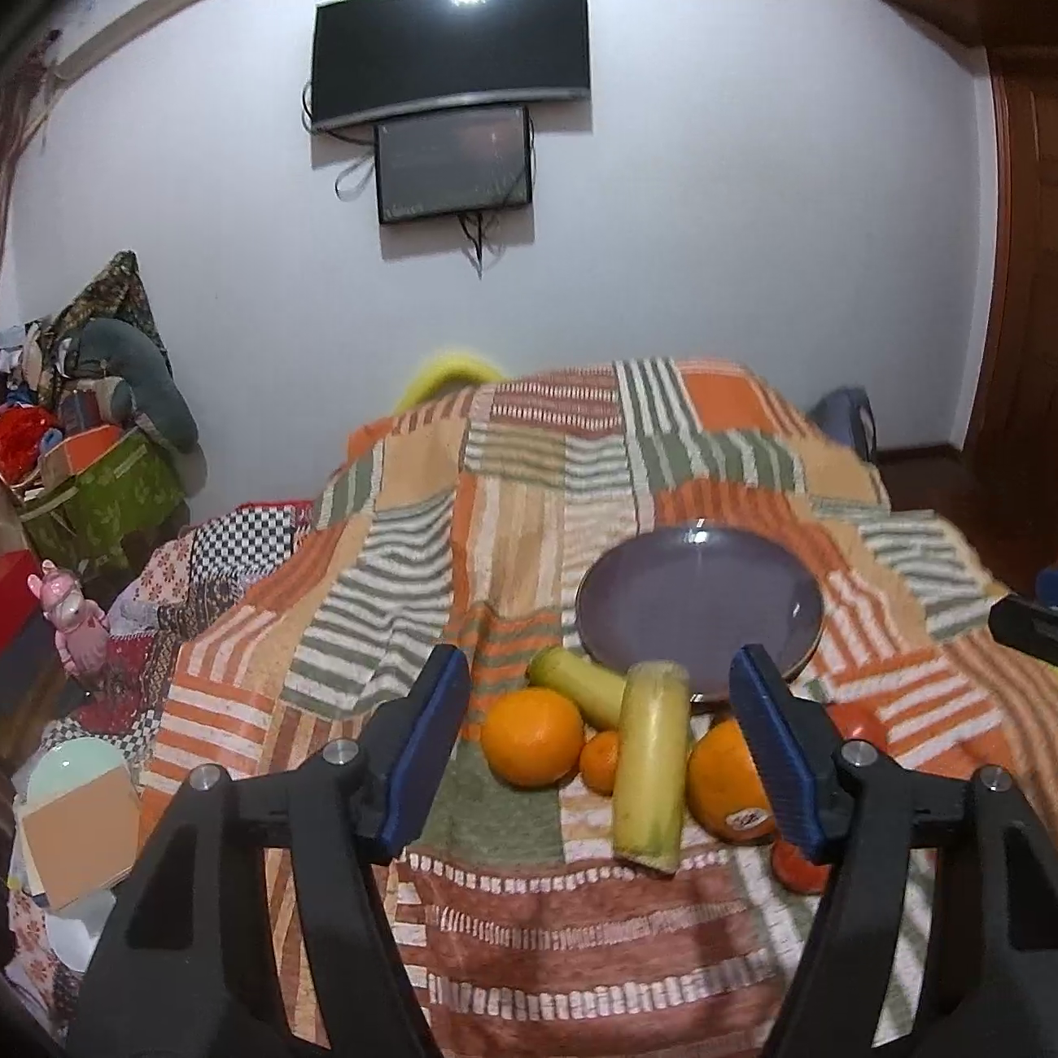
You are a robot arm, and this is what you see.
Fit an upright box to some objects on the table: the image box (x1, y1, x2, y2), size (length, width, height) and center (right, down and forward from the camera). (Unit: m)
1. green cylindrical vegetable: [612, 662, 690, 874], [0.100, 0.036, 0.053], [0.060, 0.127, 0.231] m
2. orange fruit: [480, 688, 584, 789], [0.053, 0.053, 0.027], [0.000, 0.125, 0.275] m

